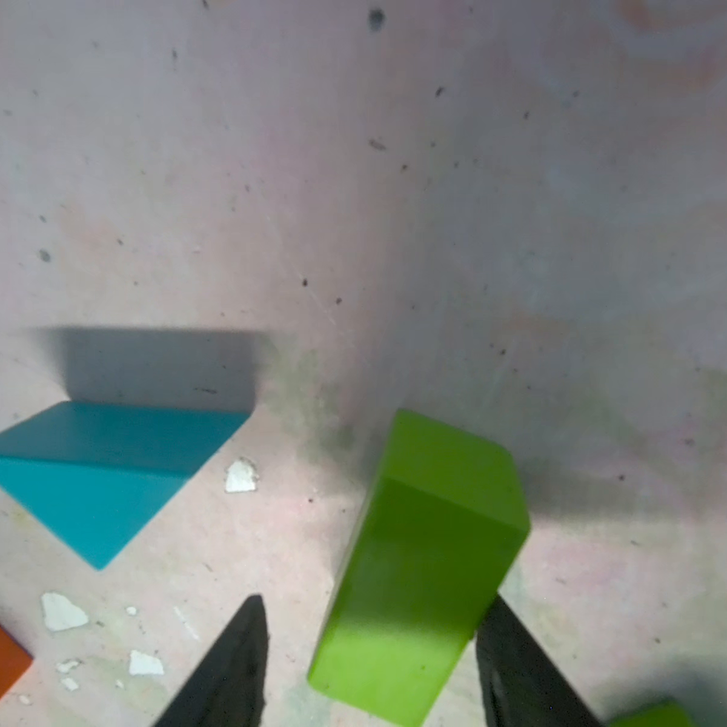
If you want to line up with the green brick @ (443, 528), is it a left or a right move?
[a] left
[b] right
b

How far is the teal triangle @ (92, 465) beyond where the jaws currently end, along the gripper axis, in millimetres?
8 mm

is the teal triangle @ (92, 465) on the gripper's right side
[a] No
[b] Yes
a

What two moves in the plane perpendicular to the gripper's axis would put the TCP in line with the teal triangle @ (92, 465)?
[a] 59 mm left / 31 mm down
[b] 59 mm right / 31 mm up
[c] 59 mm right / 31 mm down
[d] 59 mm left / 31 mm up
d

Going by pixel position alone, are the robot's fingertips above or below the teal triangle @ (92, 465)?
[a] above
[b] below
b

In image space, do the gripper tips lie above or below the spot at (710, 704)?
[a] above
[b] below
a

